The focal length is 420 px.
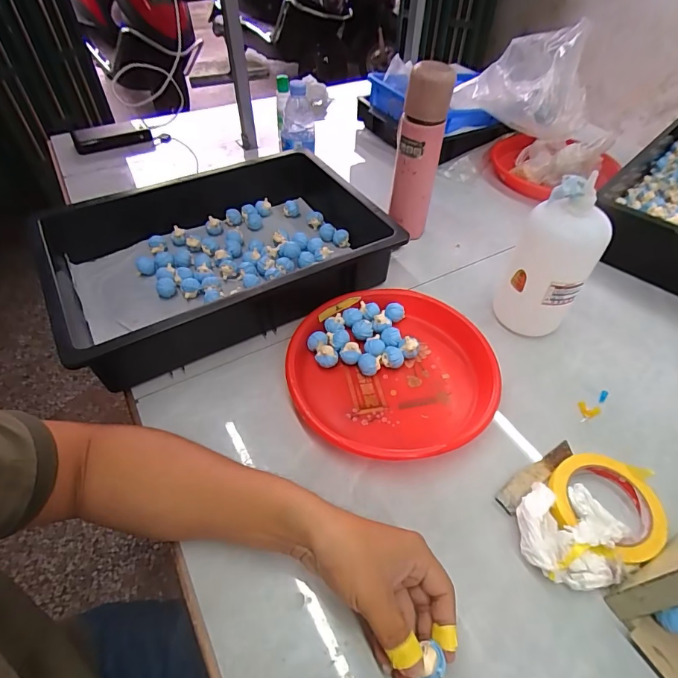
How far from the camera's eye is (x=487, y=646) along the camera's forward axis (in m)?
0.351

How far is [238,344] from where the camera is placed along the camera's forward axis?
1.842ft

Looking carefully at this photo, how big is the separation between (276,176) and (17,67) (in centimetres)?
148.2

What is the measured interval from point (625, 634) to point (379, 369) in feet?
1.109

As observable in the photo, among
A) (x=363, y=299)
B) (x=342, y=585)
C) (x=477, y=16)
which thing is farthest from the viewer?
(x=477, y=16)

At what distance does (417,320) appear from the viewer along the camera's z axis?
582mm

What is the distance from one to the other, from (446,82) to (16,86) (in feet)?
5.678

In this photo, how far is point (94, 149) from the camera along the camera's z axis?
0.894 meters

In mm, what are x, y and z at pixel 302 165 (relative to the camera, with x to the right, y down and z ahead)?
(-62, -298, 718)

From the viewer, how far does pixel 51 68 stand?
5.090 feet

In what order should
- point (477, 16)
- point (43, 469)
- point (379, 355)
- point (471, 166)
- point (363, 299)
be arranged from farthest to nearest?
1. point (477, 16)
2. point (471, 166)
3. point (363, 299)
4. point (379, 355)
5. point (43, 469)

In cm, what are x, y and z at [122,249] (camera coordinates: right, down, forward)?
(-33.9, -13.9, 65.5)

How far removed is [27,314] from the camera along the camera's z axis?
60.16 inches

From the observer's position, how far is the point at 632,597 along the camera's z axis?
0.342 m

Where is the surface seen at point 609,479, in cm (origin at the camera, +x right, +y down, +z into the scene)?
(28.9, 15.0, 44.7)

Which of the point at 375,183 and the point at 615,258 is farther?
the point at 375,183

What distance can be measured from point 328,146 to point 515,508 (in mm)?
1067

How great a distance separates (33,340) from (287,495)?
150.4 centimetres

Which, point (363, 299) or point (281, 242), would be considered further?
point (281, 242)

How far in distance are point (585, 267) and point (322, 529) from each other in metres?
0.429

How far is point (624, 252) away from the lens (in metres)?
0.643

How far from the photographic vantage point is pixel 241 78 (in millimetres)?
834

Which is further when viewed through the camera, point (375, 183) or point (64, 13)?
point (64, 13)
